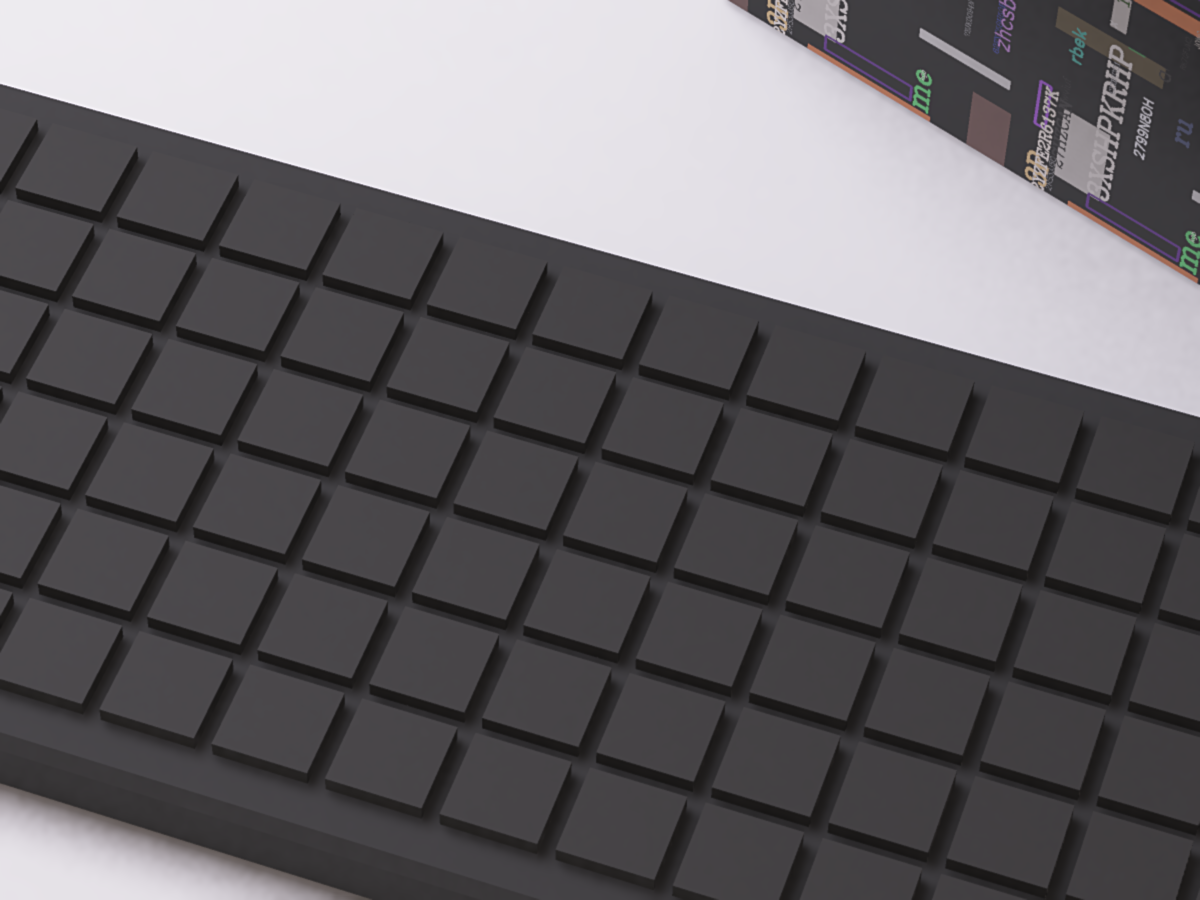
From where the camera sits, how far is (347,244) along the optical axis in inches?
27.94

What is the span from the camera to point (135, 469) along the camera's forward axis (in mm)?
679

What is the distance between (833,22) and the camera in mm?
752

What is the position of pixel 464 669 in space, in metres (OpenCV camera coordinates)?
(-0.021, 0.035, 0.656)

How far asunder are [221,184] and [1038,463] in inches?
5.90

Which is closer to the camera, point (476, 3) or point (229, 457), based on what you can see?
point (229, 457)

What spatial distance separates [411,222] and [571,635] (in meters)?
0.093

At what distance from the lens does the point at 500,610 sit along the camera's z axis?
0.663 meters

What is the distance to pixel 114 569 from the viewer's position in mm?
667

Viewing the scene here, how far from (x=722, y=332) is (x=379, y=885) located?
11.8cm

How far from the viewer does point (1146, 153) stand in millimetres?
716

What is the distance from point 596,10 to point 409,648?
16.0 cm

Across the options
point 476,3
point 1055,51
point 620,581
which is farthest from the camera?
point 476,3

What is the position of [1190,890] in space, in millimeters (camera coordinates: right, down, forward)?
(91, 68, 637)

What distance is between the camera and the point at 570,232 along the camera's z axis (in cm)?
73.5

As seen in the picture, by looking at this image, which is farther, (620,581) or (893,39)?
(893,39)

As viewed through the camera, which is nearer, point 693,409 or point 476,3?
point 693,409

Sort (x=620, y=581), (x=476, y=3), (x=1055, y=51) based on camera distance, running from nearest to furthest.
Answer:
(x=620, y=581) → (x=1055, y=51) → (x=476, y=3)

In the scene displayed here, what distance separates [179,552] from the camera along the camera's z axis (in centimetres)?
67.3

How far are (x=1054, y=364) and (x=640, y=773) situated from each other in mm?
121

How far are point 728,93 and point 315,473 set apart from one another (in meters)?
0.122

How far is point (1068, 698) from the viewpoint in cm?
65.8

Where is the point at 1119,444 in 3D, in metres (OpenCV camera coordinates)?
(0.086, -0.001, 0.686)
